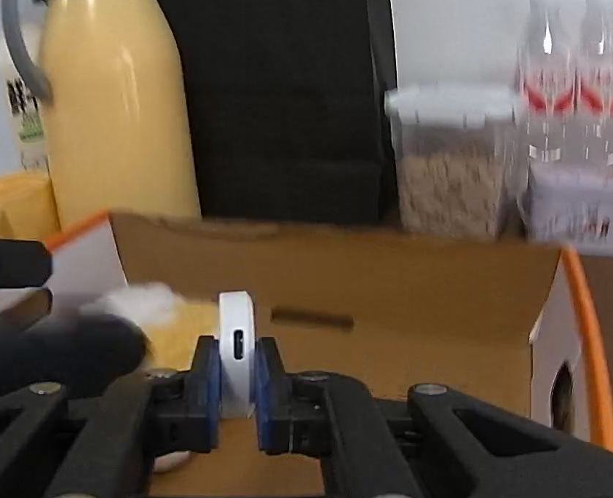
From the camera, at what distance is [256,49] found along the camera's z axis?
50.2cm

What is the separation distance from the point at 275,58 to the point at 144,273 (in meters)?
0.24

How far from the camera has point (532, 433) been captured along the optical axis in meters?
0.08

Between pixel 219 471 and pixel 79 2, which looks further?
pixel 79 2

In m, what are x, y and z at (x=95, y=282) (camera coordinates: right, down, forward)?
(-0.156, 0.026, 0.380)

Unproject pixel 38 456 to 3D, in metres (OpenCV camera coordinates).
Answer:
(-0.040, 0.032, 0.071)

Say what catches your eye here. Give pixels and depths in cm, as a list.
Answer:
- box (381, 272): 33.7 cm

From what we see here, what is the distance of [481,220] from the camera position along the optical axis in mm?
465

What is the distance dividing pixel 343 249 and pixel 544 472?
275mm

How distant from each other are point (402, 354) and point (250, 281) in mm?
116

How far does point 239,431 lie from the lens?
27.2cm

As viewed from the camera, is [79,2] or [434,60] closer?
[79,2]

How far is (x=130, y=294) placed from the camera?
0.31 m

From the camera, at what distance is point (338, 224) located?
53.2 centimetres

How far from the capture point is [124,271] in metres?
0.41

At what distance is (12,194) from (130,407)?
49.2 cm

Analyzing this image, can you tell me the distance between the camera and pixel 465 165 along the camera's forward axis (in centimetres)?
45.3

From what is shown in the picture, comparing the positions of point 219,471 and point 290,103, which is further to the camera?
point 290,103
